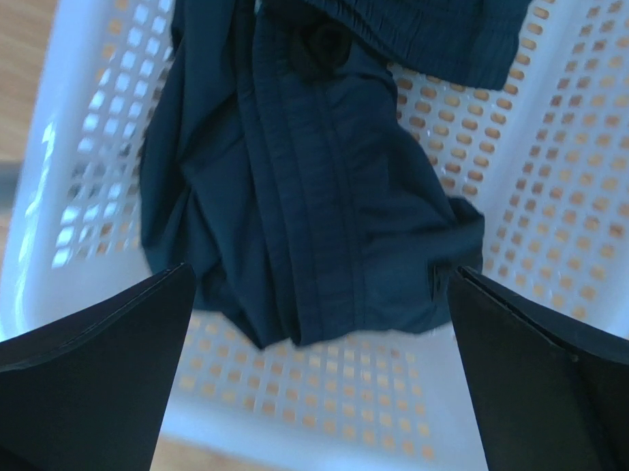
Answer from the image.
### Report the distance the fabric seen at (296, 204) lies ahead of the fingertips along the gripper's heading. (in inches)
2.7 in

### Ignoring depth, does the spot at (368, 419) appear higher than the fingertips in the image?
no

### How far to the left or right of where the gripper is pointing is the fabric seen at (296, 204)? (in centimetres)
1.1 cm left

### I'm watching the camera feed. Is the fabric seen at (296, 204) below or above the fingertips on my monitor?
above

